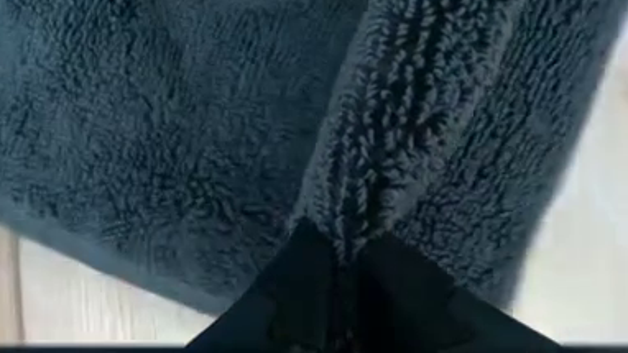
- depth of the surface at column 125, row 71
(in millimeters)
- 152mm
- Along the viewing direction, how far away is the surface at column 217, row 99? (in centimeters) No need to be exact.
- 15cm
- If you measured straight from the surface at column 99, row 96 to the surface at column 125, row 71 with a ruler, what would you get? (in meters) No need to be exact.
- 0.01m
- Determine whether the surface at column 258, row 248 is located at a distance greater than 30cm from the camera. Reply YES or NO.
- NO
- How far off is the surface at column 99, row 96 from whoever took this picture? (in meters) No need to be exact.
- 0.15m
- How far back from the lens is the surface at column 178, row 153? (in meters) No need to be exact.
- 0.15m
